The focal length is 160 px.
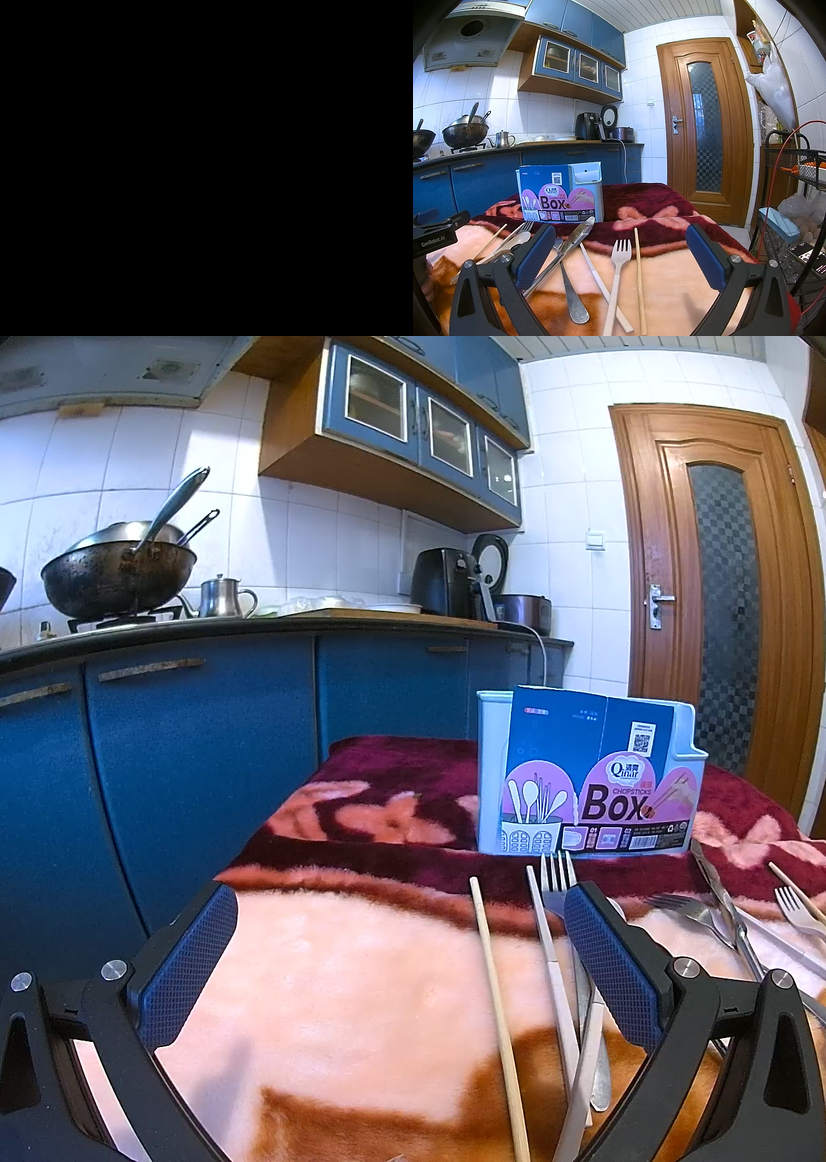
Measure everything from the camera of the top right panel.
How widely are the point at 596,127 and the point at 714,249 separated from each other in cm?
135.5

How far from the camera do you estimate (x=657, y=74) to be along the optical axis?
1.378m

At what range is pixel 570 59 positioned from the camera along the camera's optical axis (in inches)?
39.70

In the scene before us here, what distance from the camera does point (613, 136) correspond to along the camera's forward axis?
151.9 centimetres

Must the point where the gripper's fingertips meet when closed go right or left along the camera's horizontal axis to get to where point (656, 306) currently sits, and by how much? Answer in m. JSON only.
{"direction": "right", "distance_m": 0.032}

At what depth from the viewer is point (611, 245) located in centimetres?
21.7

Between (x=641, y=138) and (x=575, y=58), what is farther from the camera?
(x=641, y=138)

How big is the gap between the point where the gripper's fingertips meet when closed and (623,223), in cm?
16.0

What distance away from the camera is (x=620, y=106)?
5.585ft

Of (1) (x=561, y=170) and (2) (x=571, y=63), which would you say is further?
(2) (x=571, y=63)

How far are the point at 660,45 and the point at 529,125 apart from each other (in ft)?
5.244

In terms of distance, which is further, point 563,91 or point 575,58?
point 563,91

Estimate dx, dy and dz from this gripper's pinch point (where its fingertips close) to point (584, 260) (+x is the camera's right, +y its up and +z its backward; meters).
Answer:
(-0.047, -0.068, -0.052)

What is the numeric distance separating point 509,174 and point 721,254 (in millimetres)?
799

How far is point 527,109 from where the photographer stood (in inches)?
42.22

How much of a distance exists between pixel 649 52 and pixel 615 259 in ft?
6.463

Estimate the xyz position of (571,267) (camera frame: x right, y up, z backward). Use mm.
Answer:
(-59, -108, -165)

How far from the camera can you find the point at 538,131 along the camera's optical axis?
120.3 cm

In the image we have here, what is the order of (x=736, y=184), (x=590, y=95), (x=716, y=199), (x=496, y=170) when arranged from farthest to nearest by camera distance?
1. (x=590, y=95)
2. (x=716, y=199)
3. (x=736, y=184)
4. (x=496, y=170)

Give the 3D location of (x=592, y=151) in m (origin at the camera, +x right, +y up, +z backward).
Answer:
(-0.193, 0.197, -1.072)

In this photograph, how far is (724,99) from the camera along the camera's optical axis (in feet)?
3.523

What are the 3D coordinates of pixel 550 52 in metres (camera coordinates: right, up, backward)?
(-0.541, 0.984, -0.841)

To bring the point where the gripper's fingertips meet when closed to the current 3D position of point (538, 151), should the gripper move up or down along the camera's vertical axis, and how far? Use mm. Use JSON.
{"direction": "up", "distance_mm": 180}

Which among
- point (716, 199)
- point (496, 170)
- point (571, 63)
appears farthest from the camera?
point (716, 199)

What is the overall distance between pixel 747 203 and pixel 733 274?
5.099ft

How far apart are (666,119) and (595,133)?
702 millimetres

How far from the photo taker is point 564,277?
5.70 inches
